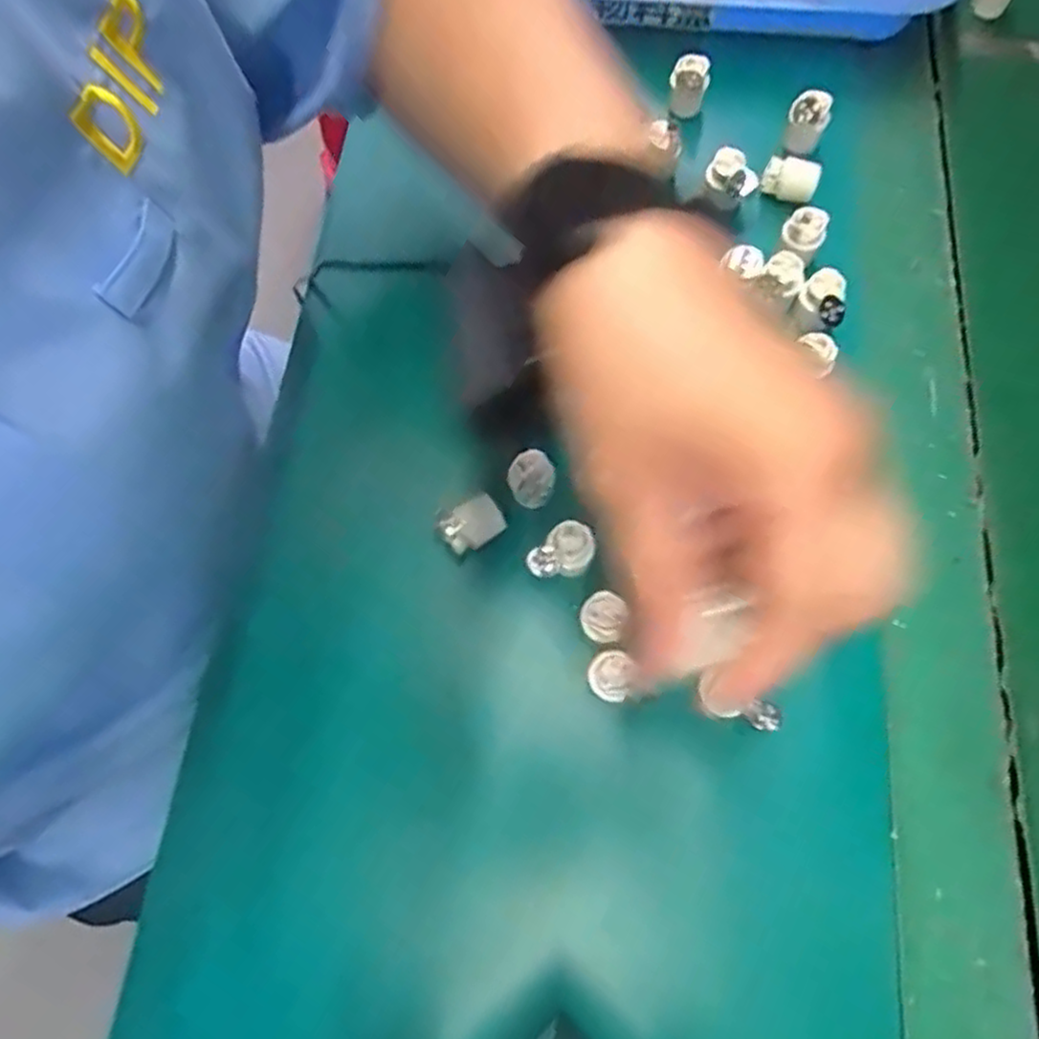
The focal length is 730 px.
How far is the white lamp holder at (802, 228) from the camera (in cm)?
37.5
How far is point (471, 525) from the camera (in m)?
0.33
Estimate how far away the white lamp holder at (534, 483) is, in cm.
33.5
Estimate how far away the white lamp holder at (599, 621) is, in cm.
31.3
